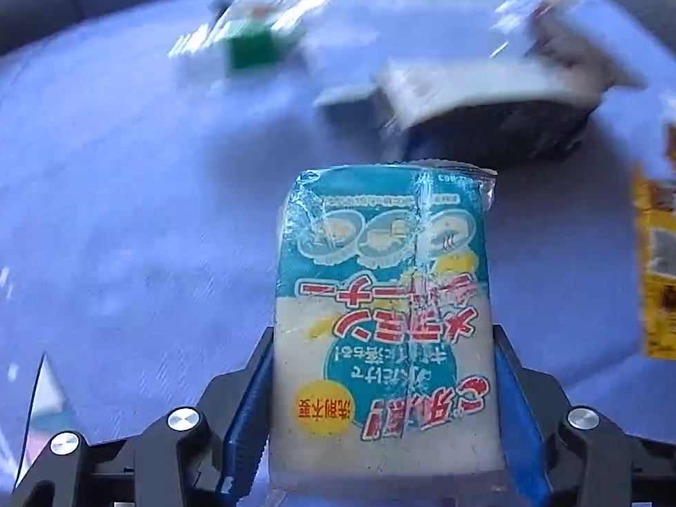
[request] If the white sponge pack @ (388, 312) were turned to face the bottle @ (249, 42), would it be facing to the left or right in the photo?
[reply] left
[request] Suppose the image were accidentally flipped horizontally. Would the white sponge pack @ (388, 312) then show up to the right or left of the bottle @ (249, 42)?
[reply] left
[request] Were both items moved onto the same ray from the camera without changing their distances, which would be the occluder, the white sponge pack @ (388, 312) or the bottle @ (249, 42)?
[reply] the white sponge pack
[request] With +z pointing forward from the camera, does the white sponge pack @ (388, 312) have the lesser z coordinate compared with the bottle @ (249, 42)?
[reply] yes
